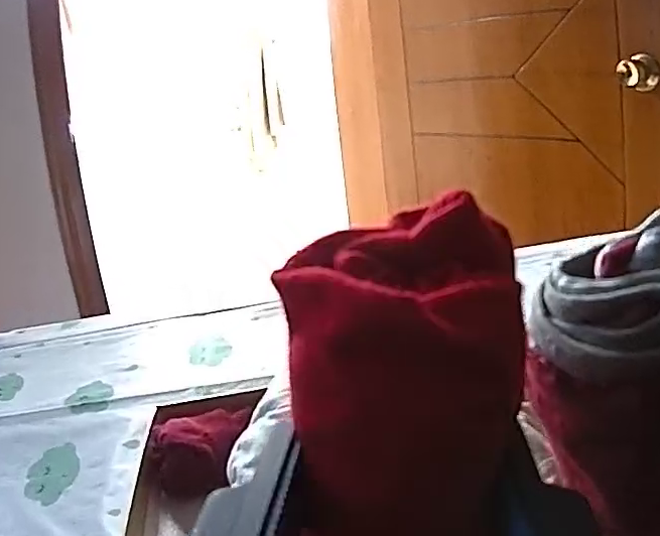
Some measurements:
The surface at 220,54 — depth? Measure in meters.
about 2.759 metres
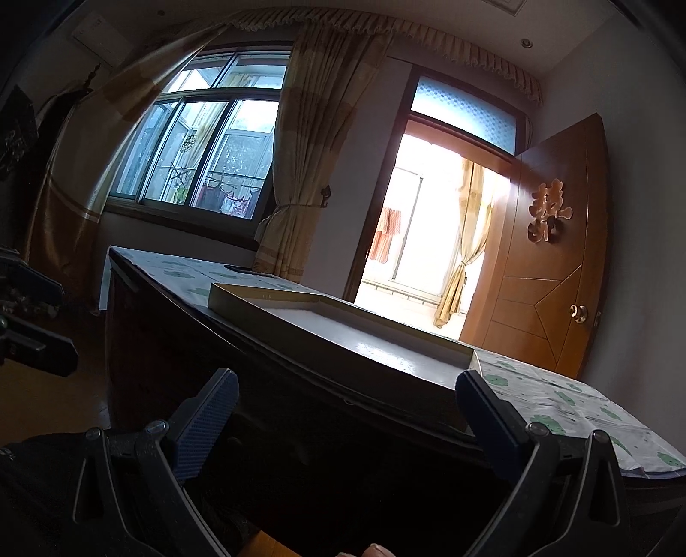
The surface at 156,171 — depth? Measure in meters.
about 1.314 metres
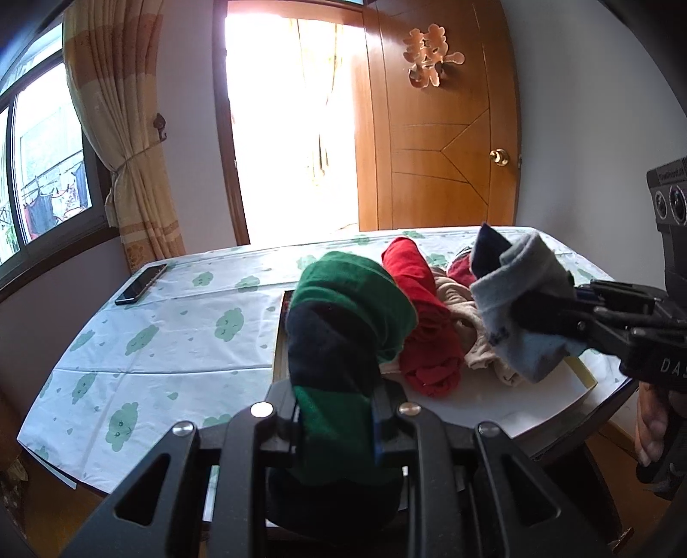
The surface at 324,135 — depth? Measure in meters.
about 2.478 metres
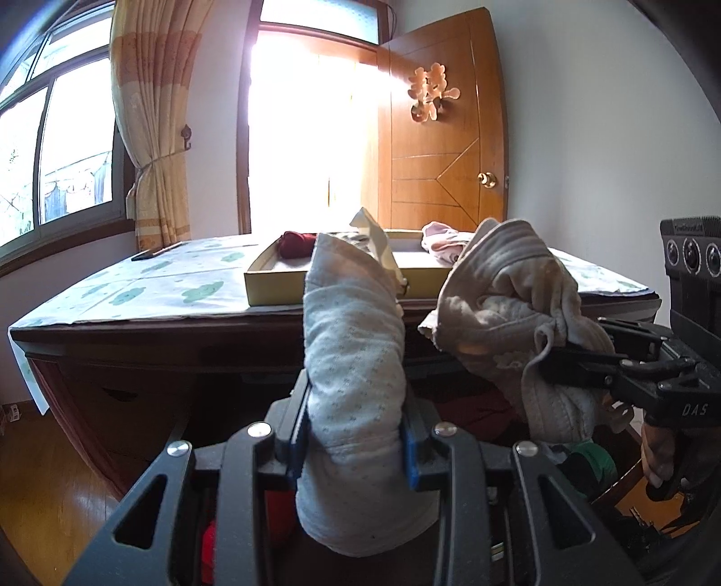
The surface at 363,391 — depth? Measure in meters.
about 0.082 metres
